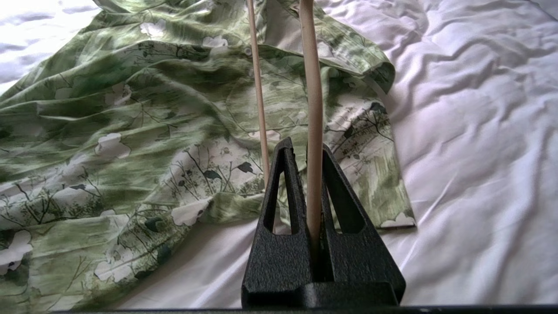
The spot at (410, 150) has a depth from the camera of 38 cm.
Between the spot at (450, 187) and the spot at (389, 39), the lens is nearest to the spot at (450, 187).
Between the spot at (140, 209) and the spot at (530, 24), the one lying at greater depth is the spot at (530, 24).
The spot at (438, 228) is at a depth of 34 cm.
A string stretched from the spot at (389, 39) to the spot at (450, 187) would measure 27 cm.
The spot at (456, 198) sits 35 cm from the camera.
